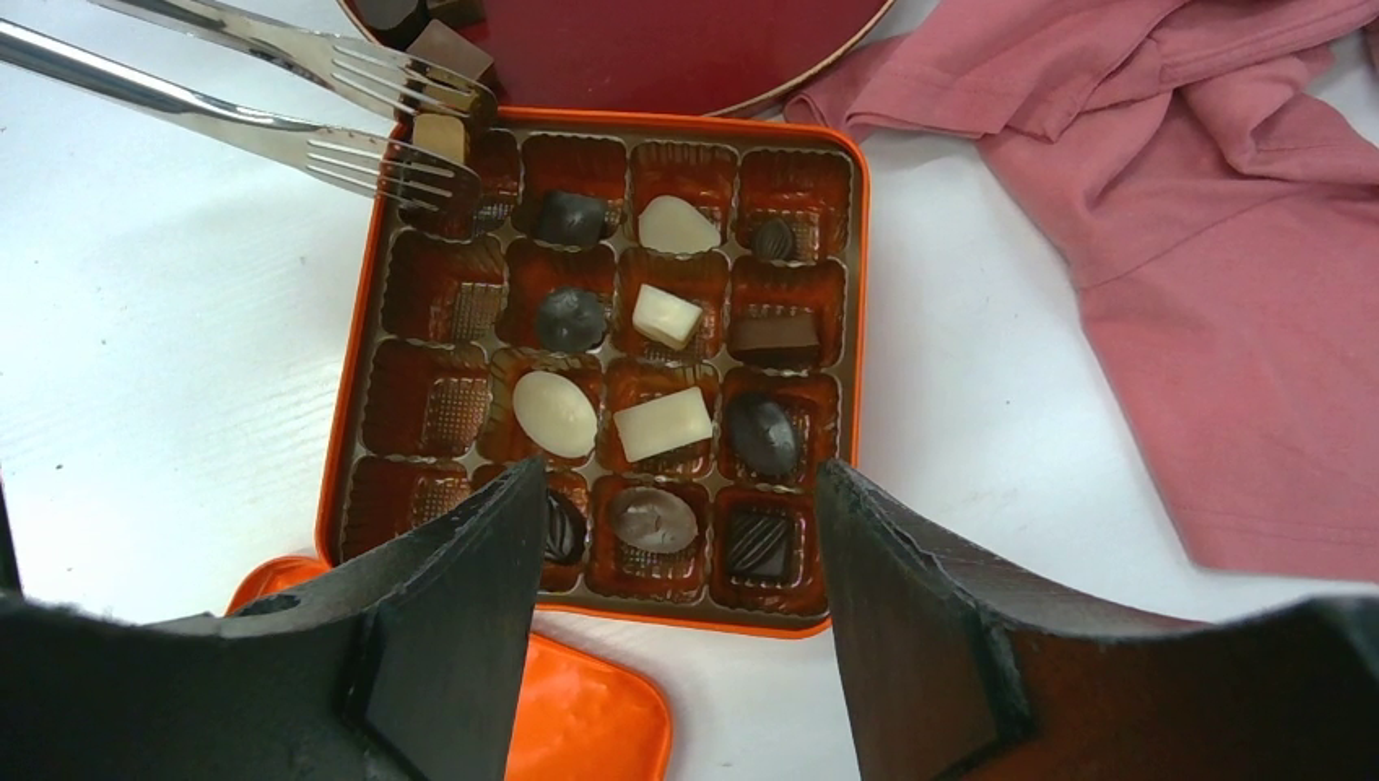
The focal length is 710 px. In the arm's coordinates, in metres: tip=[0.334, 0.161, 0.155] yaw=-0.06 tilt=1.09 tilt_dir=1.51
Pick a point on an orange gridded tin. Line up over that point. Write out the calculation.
Orange gridded tin: at (428, 435)
Where the gripper would land: (682, 501)
Gap right in the image ≈ -0.105 m
Gap up in the image ≈ 0.028 m
Image right, in the arm's axes = (cos(yaw), sin(yaw)) = (cos(-0.06), sin(-0.06)) = (0.998, -0.060)
Image up, in the arm's axes = (-sin(yaw), cos(yaw)) = (0.060, 0.998)
Move = gap right × image right + gap up × image up = -0.105 × (0.998, -0.060) + 0.028 × (0.060, 0.998) = (-0.103, 0.034) m
Target = tip + move = (0.334, 0.161) + (-0.103, 0.034) = (0.231, 0.195) m
Distance to move = √((-0.103)² + 0.034²) = 0.108 m
Lined up before moving (within 0.02 m)? 0.108 ≥ 0.02, so no
